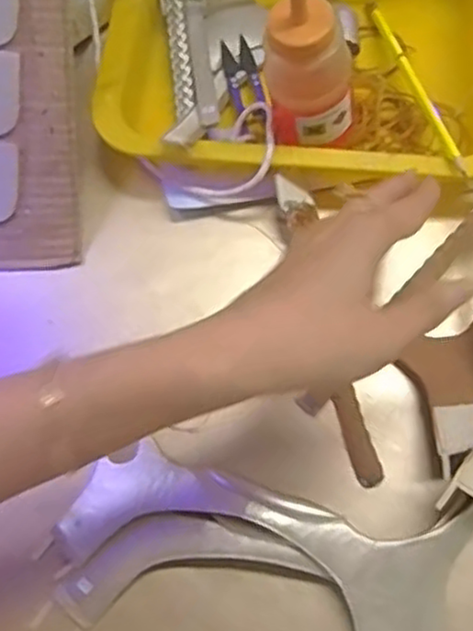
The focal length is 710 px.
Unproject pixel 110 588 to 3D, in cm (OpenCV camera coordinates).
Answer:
(-6.2, 13.6, 38.0)

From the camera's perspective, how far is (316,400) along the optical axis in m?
0.404

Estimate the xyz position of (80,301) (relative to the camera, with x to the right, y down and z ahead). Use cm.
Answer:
(-9.3, -0.9, 43.5)

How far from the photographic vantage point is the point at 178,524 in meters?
0.380

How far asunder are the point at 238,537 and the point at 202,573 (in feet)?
0.085

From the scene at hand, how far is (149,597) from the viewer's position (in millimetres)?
378

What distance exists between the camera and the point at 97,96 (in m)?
0.428

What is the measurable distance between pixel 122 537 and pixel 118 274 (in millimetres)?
149

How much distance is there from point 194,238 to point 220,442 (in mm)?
124

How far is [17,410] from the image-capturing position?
0.912ft

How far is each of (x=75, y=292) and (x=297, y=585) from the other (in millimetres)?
206

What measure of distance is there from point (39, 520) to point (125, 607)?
0.064 m

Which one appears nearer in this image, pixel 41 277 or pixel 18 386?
pixel 18 386

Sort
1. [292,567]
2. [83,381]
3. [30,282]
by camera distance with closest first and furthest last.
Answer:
1. [83,381]
2. [292,567]
3. [30,282]

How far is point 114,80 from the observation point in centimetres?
43.3

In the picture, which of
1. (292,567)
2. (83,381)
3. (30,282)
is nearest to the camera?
(83,381)

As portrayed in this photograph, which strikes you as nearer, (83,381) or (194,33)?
(83,381)

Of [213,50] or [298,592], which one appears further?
[213,50]

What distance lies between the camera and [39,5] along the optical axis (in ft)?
1.306

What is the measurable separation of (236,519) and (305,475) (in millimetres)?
47

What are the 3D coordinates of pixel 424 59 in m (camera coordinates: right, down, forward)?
(0.128, -0.175, 0.465)

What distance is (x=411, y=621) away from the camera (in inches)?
14.35

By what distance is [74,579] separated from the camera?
1.252ft
